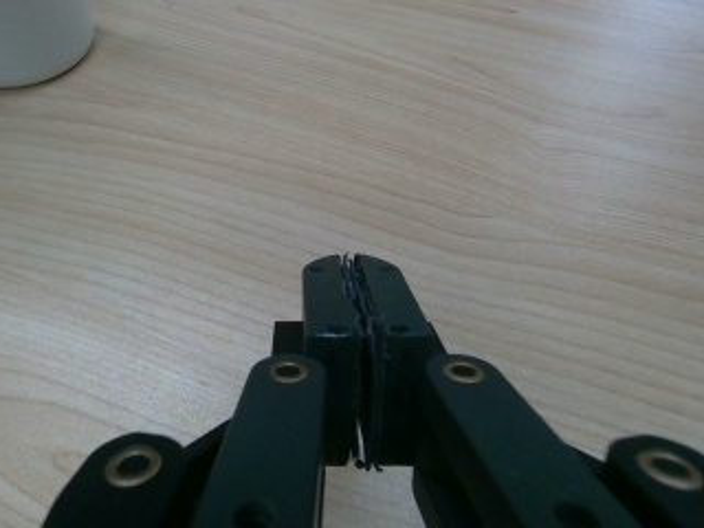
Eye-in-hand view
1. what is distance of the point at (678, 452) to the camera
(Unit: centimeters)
6.0 cm, roughly.
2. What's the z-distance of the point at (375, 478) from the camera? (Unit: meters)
Approximately 0.127 m.
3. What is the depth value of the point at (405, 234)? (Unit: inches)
Its depth is about 6.9 in.
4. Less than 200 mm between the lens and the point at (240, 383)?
yes
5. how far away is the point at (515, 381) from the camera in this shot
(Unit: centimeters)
Its depth is about 14.8 cm.
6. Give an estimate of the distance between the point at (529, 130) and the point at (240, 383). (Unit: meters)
I'd say 0.161 m.
